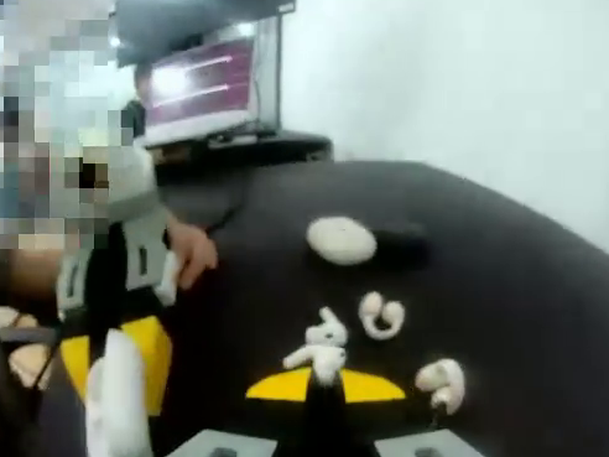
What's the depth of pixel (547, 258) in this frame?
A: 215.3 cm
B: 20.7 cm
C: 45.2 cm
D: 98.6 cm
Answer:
B
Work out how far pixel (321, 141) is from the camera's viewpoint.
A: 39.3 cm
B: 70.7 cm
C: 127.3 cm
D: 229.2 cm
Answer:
C
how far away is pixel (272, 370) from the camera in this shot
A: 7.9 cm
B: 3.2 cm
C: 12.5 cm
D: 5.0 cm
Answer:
C
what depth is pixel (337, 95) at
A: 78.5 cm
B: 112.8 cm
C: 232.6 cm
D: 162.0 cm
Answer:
B
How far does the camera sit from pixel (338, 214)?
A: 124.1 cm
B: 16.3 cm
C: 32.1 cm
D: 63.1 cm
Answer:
C
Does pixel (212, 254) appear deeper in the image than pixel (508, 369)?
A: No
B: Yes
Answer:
B
